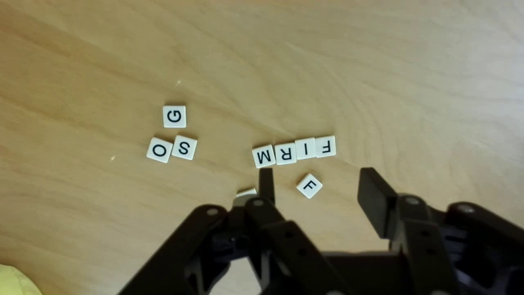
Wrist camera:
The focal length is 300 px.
Judging by the image, how wide do you think the tile at pixel [161, 146] is?

1.9 centimeters

